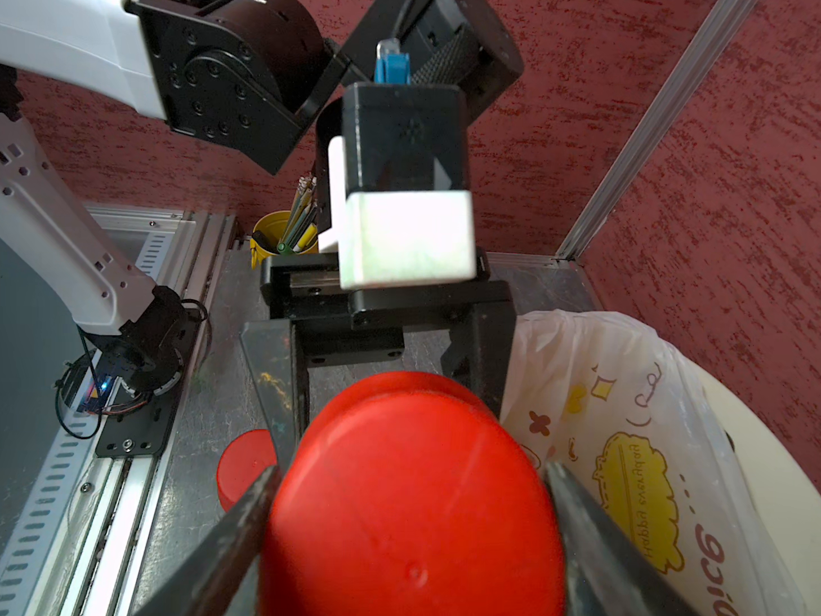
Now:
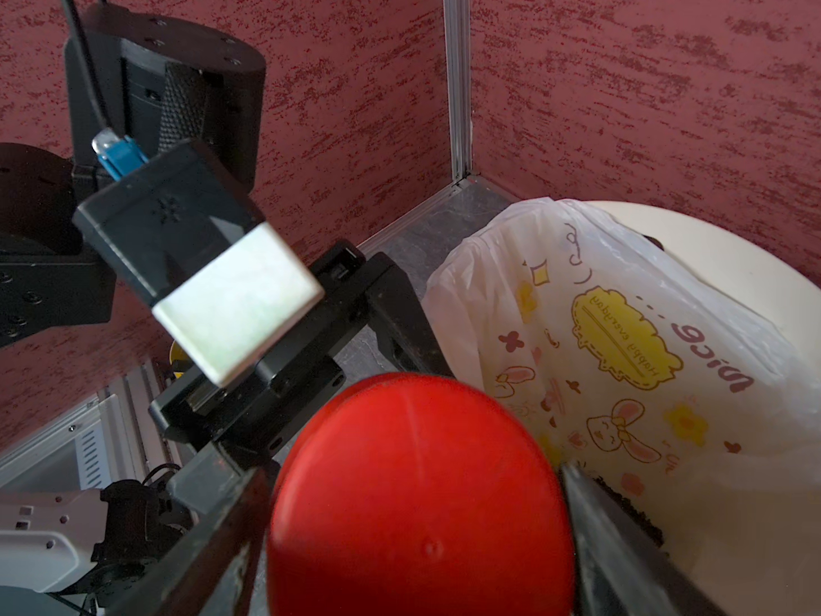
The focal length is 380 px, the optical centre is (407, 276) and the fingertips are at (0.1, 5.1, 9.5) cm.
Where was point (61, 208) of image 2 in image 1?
[301, 70]
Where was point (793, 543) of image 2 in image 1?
out of view
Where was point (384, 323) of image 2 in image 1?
[470, 341]
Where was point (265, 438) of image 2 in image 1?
[315, 349]
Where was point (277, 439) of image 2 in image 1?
[321, 358]
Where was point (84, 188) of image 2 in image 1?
[336, 70]
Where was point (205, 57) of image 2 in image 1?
[489, 38]
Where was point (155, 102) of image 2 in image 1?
[429, 45]
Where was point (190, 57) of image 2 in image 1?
[480, 31]
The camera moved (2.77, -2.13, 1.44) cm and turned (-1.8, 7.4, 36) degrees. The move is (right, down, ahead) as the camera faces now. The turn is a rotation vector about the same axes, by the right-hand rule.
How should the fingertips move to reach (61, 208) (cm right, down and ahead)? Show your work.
Match in image 1: (301, 70)
Lens distortion: small, but non-square pixels can throw off triangulation
Depth ≈ 16.8 cm
Right of the camera ≈ -15.4 cm
Down from the camera ≈ -2.8 cm
Offset = (right, down, depth) − fingertips = (-15.4, -2.8, 16.8) − (0.1, 5.1, 9.5) = (-15.5, -7.9, 7.3) cm
Would the fingertips close on that exact spot? no
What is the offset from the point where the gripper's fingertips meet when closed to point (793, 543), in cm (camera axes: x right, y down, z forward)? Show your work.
Match in image 1: out of view, so can't triangulate
Depth ≈ 21.5 cm
Right of the camera ≈ 22.0 cm
Down from the camera ≈ 14.2 cm
Offset = (right, down, depth) − fingertips = (22.0, 14.2, 21.5) − (0.1, 5.1, 9.5) = (21.9, 9.1, 12.0) cm
Would the fingertips close on that exact spot? no
